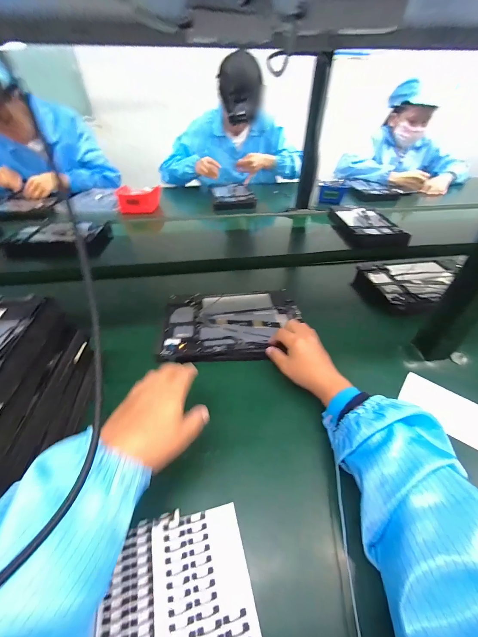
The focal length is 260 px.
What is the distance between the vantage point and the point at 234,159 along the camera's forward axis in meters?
1.138

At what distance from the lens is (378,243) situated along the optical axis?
735 millimetres

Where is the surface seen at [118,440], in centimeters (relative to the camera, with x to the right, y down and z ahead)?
(-9.6, 9.8, 20.6)

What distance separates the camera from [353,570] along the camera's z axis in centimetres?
21.9

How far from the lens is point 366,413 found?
0.889 ft

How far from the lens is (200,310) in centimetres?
47.9

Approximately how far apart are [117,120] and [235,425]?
233.4 cm

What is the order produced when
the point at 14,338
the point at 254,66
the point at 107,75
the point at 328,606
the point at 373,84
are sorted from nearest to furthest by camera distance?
the point at 328,606 < the point at 14,338 < the point at 254,66 < the point at 373,84 < the point at 107,75

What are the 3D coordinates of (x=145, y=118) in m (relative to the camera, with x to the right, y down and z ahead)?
(-0.690, -1.484, 1.903)

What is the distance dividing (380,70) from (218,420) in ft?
5.909

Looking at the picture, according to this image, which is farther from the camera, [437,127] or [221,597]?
[437,127]

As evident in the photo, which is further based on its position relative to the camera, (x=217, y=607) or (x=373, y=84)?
(x=373, y=84)

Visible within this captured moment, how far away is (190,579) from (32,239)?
85.1cm

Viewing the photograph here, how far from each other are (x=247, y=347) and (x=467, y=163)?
4.634ft

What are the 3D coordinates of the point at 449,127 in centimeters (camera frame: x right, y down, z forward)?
(94.1, -85.6, 114.7)

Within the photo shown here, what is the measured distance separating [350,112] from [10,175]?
1653 mm

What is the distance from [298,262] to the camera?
2.179ft

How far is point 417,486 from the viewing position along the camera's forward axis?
216 millimetres

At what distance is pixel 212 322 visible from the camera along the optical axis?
1.490 feet

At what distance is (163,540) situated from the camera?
0.238 m

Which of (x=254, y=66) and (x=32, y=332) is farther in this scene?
(x=254, y=66)

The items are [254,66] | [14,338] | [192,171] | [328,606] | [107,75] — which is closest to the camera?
[328,606]

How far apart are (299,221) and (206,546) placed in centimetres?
94.9
